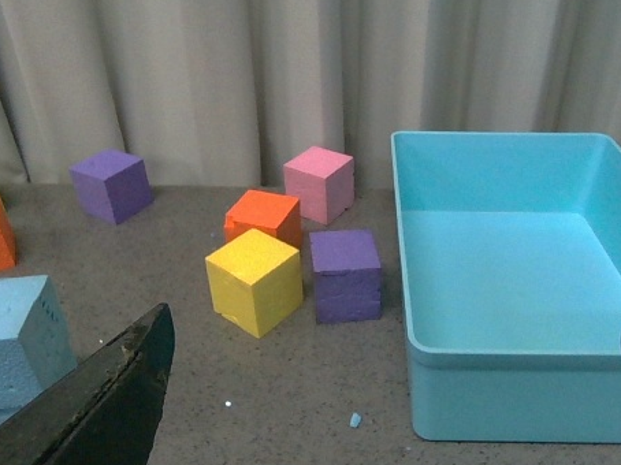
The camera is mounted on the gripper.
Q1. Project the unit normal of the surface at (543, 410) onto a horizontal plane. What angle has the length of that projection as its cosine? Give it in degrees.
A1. 7

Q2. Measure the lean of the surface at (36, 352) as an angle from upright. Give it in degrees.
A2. 0

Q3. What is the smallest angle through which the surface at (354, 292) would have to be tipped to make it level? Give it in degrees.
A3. 90

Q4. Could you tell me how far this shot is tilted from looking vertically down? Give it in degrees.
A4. 57

